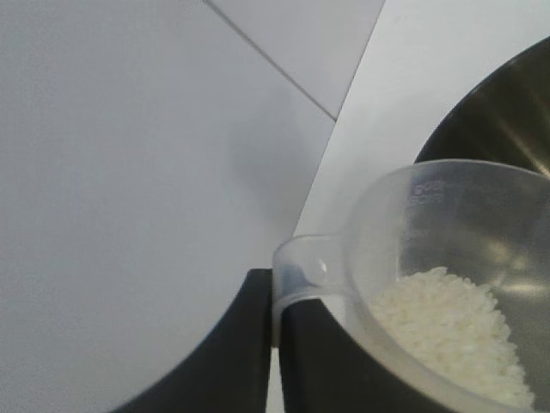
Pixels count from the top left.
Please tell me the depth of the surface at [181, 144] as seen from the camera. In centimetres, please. 35.6 cm.
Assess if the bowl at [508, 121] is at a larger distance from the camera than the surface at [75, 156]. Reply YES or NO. NO.
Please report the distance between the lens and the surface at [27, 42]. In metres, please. 0.285 m.
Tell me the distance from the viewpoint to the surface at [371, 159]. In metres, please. 0.423 m.
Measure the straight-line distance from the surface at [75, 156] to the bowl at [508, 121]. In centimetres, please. 27.2 cm.
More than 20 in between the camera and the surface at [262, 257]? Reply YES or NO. NO.
